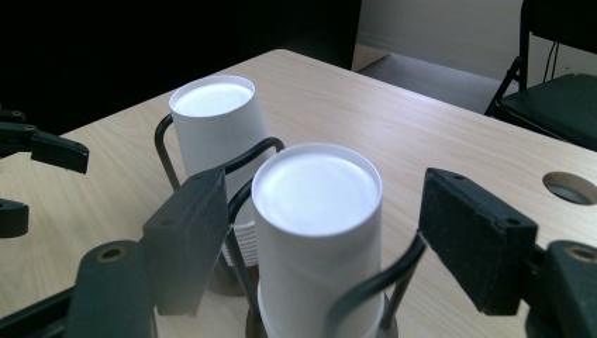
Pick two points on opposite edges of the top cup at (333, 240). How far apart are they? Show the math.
Actual size ~ 5.4 cm
Opposite edges: (256, 240), (380, 240)
Size in pixels = 380 - 256 = 124 px
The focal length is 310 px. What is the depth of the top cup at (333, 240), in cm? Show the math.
Distance from the camera = focal length * actual size / size in pixels = 310 * 5.4 / 124 = 13.5 cm
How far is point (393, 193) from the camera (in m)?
0.33
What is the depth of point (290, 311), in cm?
14.4
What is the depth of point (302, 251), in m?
0.12
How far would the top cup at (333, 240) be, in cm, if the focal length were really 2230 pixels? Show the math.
Distance from the camera = focal length * actual size / size in pixels = 2230 * 5.4 / 124 = 97.1 cm
